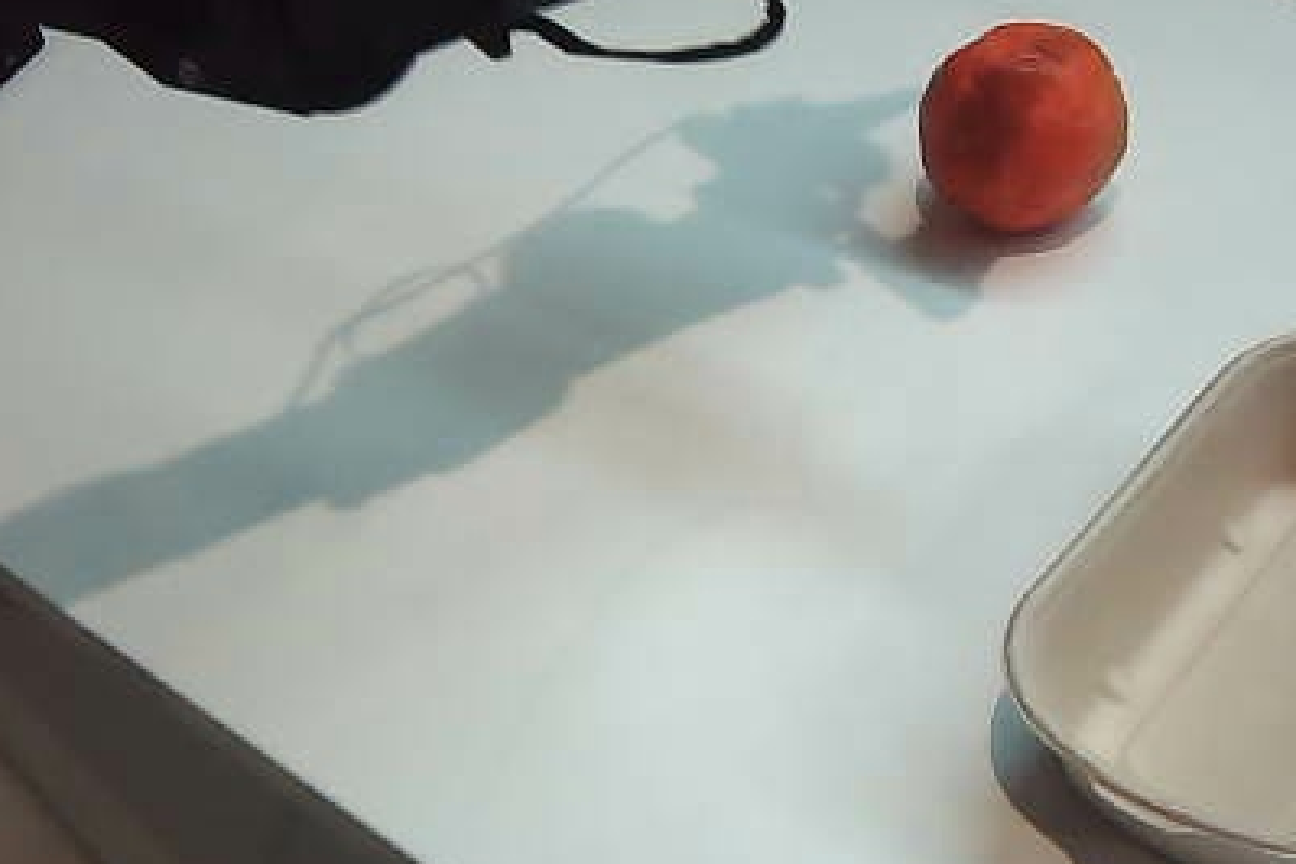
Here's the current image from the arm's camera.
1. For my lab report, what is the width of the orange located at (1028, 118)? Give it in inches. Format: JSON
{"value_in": 2.9}
